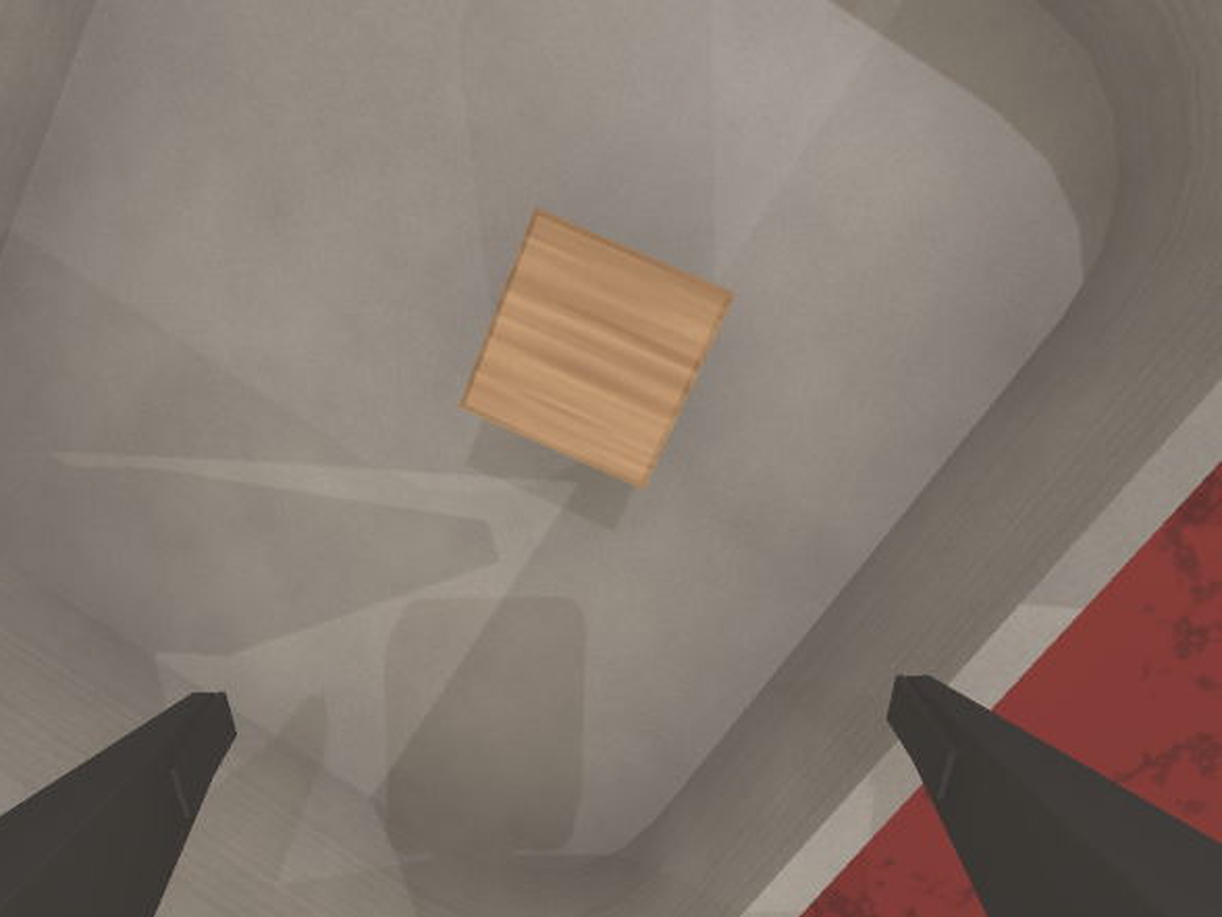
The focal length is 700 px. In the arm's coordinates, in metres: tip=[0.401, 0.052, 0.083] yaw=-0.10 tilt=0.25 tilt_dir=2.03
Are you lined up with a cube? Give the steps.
Cube: pixel (593, 348)
Where the gripper would land: (594, 574)
Offset right in the image ≈ 0.003 m
Offset up in the image ≈ 0.048 m
Image right, in the arm's axes = (cos(yaw), sin(yaw)) = (cos(-0.10), sin(-0.10)) = (0.995, -0.100)
Image up, in the arm's axes = (-sin(yaw), cos(yaw)) = (0.100, 0.995)
Move = offset right × image right + offset up × image up = 0.003 × (0.995, -0.100) + 0.048 × (0.100, 0.995) = (0.008, 0.047) m
Goal = tip + move = (0.401, 0.052) + (0.008, 0.047) = (0.409, 0.099) m
Distance to move = √(0.008² + 0.047²) = 0.048 m
Lined up (within 0.02 m)? 0.048 ≥ 0.02, so no
